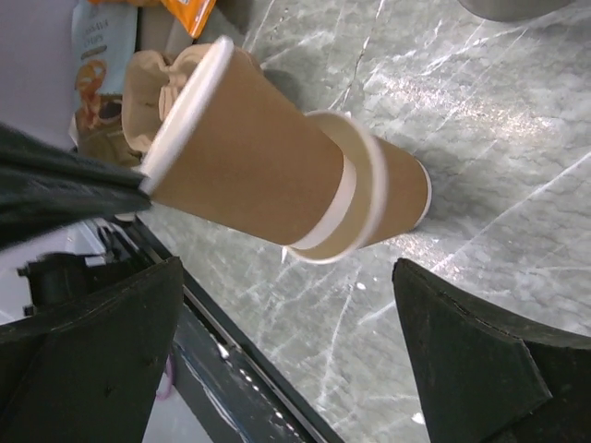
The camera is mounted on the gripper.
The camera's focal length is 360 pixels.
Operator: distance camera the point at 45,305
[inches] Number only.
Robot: 16.7
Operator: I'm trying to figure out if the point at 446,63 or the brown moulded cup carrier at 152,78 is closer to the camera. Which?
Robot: point at 446,63
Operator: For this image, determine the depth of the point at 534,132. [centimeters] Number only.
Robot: 21.7
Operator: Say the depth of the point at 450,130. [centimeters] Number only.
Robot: 25.0
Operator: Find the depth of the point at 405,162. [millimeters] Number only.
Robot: 219
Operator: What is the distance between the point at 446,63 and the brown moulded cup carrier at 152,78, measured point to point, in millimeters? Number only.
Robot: 307
